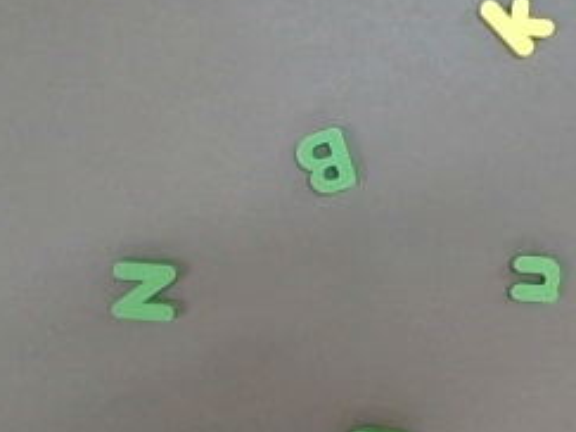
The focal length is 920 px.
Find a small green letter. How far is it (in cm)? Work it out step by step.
Position in the image: (328, 162)
Opposite edges: (316, 134), (336, 193)
Size in pixels = √((336 − 316)² + (193 − 134)²) = 62 px
Physical size ≈ 3.1 cm
Distance = focal length × physical size / size in pixels = 920 × 3.1 / 62 = 46.0 cm
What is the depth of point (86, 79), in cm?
45.6
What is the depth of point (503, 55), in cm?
45.4
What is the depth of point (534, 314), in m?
0.472
